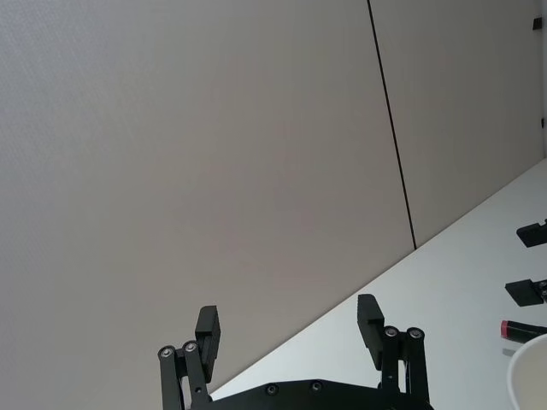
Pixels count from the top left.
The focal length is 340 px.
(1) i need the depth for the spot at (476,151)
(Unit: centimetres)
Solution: 56.5cm.
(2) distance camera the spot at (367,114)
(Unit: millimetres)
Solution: 432mm.
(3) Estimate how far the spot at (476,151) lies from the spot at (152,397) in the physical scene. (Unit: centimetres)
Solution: 58.9cm.
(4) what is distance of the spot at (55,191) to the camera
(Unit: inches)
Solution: 10.7in.
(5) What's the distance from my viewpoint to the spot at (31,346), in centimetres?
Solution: 27.7cm.
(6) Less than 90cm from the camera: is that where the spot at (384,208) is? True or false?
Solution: True.
